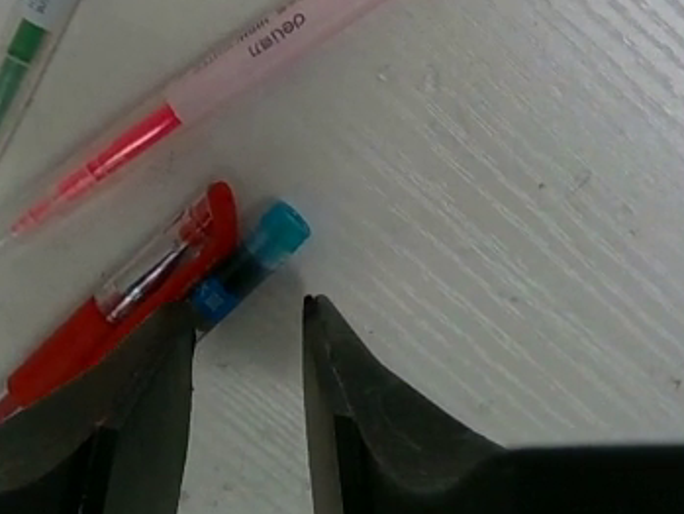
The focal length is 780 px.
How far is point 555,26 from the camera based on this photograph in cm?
14.0

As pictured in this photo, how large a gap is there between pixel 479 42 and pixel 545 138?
0.85 inches

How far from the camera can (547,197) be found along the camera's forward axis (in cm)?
14.8

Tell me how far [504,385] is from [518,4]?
0.241 feet

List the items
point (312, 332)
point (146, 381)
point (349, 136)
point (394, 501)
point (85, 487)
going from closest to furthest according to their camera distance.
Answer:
1. point (394, 501)
2. point (85, 487)
3. point (146, 381)
4. point (312, 332)
5. point (349, 136)

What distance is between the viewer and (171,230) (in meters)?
0.155

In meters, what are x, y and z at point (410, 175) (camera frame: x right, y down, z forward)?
(0.013, -0.016, 0.149)

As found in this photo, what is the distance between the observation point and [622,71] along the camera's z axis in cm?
14.1

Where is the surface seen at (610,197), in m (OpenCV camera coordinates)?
(0.049, -0.011, 0.148)

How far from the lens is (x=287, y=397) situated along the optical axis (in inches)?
6.48

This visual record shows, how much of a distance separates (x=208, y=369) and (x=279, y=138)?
0.052 m

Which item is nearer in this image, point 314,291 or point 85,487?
point 85,487

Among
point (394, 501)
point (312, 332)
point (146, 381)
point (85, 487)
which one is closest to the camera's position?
point (394, 501)

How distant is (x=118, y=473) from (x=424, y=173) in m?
0.088

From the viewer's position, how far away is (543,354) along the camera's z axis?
0.157 metres

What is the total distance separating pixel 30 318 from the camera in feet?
0.540

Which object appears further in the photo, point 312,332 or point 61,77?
point 61,77

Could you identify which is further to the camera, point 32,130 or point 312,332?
point 32,130

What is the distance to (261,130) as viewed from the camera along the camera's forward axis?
0.149 m

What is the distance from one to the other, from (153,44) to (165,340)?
0.063m

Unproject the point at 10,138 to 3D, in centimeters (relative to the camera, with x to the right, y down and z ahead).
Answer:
(-6.8, -2.4, 15.3)

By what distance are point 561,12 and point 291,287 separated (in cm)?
7.2

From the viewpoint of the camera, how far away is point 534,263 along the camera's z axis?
0.500ft
